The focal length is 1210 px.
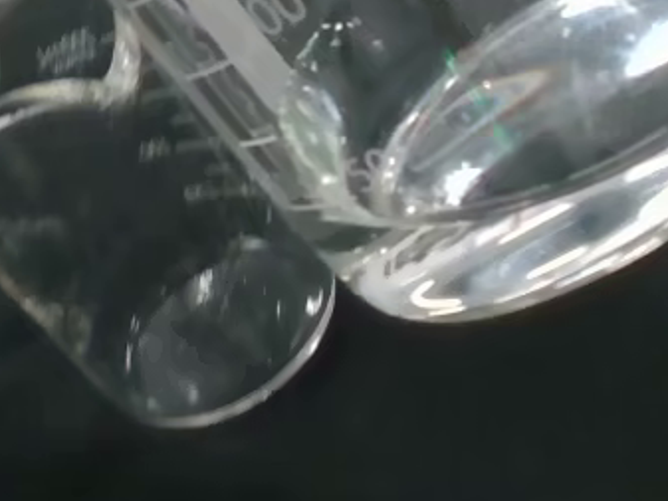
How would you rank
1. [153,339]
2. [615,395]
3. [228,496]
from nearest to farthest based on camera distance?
[615,395]
[228,496]
[153,339]

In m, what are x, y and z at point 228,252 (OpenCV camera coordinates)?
(-0.026, 0.000, 0.294)

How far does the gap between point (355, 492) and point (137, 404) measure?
0.221 ft

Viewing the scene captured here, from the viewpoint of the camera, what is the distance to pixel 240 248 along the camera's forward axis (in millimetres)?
295

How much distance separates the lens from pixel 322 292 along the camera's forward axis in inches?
11.32

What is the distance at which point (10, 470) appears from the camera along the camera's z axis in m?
0.295

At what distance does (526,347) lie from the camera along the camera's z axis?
0.253m

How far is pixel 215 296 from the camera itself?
29.4 cm

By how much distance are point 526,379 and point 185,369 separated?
84mm

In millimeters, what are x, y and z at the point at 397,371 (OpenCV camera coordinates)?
(14, 26, 264)

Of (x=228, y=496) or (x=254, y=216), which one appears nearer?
(x=228, y=496)

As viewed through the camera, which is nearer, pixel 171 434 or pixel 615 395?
pixel 615 395

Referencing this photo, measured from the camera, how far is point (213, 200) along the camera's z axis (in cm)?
28.7

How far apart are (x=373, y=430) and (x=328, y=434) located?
11 mm

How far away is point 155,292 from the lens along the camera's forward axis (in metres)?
0.288

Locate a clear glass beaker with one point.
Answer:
[589, 94]

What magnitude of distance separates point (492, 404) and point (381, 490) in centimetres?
2.8

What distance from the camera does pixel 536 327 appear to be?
0.841 feet
